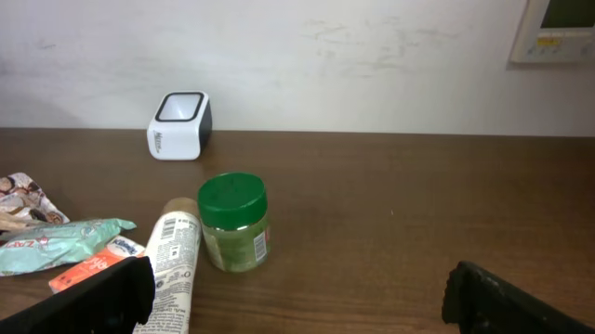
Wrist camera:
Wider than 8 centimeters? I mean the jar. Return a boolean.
False
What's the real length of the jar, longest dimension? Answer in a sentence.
That's around 9.9 centimeters.
